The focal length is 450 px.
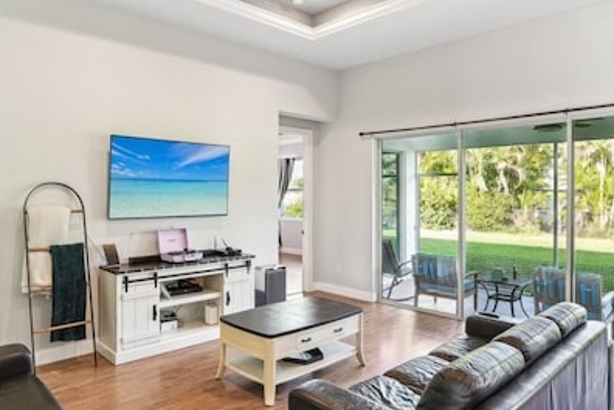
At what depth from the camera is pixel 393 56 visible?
19.1ft

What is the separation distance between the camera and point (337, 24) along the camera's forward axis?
4.78 metres

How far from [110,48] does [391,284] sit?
4362 millimetres

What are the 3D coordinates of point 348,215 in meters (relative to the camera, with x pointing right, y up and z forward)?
(0.55, -0.13, 6.33)

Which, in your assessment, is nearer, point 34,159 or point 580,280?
point 34,159

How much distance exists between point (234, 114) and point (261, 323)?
8.83ft

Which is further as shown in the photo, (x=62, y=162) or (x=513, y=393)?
(x=62, y=162)

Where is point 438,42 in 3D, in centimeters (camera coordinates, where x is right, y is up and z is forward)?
(150, 189, 532)

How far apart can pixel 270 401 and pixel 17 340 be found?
2156 millimetres

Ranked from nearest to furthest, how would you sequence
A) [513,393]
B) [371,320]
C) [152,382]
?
1. [513,393]
2. [152,382]
3. [371,320]

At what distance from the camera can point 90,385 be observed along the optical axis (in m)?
3.30

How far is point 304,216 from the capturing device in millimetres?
6696

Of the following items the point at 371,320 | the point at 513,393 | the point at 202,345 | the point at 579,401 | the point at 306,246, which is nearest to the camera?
the point at 513,393

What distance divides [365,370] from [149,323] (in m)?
1.89

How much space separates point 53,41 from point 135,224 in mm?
1762

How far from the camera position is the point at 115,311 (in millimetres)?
3706

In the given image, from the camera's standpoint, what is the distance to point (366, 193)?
6.12m

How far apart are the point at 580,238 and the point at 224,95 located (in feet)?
12.9

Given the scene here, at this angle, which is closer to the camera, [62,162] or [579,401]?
[579,401]

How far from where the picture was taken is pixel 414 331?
485 cm

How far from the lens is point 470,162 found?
210 inches

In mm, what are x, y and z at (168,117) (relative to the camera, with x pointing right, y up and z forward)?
(-1433, 900, 4477)

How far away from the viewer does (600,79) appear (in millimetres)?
4350
